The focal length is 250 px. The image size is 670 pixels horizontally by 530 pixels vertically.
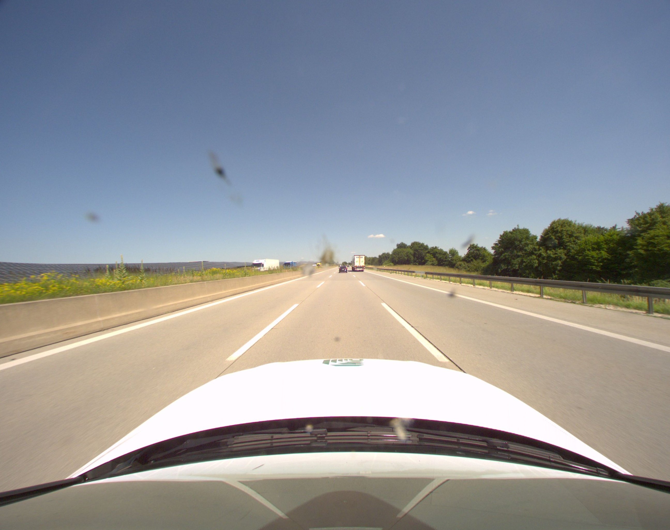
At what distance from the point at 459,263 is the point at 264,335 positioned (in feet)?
257

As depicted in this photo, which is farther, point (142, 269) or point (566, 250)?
point (566, 250)

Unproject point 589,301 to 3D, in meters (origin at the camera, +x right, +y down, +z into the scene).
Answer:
(9.83, 1.46, 9.86)

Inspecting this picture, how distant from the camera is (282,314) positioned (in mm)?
8112

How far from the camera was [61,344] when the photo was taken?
17.4 ft

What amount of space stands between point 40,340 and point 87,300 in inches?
49.8

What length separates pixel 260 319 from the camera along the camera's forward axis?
741 centimetres

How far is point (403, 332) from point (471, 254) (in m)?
76.7

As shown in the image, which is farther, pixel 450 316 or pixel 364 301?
pixel 364 301

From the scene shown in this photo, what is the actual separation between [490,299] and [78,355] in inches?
498

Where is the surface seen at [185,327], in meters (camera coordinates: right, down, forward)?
(-4.03, 1.65, 6.57)

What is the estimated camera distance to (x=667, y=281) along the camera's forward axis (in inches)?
889

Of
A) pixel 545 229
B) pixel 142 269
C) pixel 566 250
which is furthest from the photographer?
pixel 545 229

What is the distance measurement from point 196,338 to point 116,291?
3663 millimetres

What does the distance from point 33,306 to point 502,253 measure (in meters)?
67.9

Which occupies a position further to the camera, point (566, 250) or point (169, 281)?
point (566, 250)

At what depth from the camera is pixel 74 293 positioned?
6160mm

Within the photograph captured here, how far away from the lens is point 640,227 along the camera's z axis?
34.0 meters

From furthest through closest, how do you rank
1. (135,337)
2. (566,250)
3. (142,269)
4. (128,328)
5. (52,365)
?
1. (566,250)
2. (142,269)
3. (128,328)
4. (135,337)
5. (52,365)

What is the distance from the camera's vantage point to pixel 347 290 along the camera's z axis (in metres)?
15.4

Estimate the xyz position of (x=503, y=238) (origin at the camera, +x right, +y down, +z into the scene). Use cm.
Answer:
(3833, -586, 5861)

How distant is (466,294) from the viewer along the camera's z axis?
489 inches

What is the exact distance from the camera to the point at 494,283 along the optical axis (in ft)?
56.1
